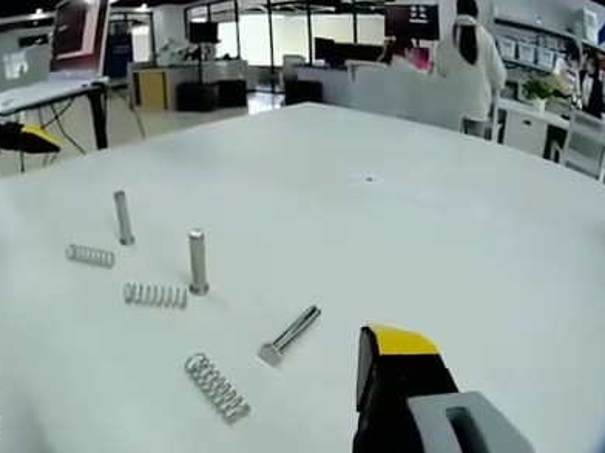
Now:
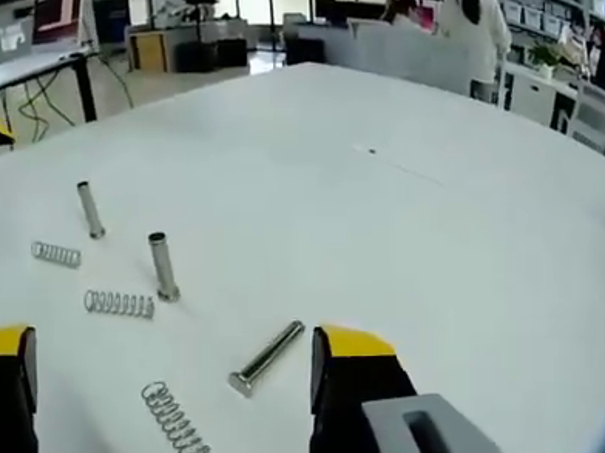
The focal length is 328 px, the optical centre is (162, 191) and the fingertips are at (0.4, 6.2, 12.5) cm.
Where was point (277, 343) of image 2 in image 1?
[298, 323]
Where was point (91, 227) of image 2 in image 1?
[122, 234]
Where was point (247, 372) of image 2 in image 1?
[276, 343]
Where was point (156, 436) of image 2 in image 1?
[200, 401]
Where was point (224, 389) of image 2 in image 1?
[255, 361]
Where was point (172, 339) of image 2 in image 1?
[204, 324]
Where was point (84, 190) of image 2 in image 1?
[120, 199]
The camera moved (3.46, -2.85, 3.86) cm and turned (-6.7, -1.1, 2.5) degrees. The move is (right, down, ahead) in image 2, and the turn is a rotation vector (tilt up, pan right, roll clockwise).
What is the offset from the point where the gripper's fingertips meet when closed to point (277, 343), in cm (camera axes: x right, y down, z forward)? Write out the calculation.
Match in image 1: (298, 323)
Lens distortion: significant, but it mostly cancels in the depth
With the camera's turn undone = (298, 323) rotated by (6.7, 1.1, -2.5) degrees = (305, 275)
Shift in y = 275 - 343 = -68 px
Pixels from centre = 275 - 191 = 84 px
Depth = (focal length × move down - pixels from centre × move ahead) / shift = (328 × (-2.85) - 84 × 3.86) / (-68) = (-934.8 - 324.24) / (-68) = -1259.04 / (-68) = 18.5 cm
Right of the camera ≈ 7.4 cm
Down from the camera ≈ 9.8 cm
From the fingertips = (right, down, depth) - fingertips = (7.4, 9.8, 18.5) - (0.4, 6.2, 12.5) = (7.0, 3.6, 6.0) cm
Between the fingers? no
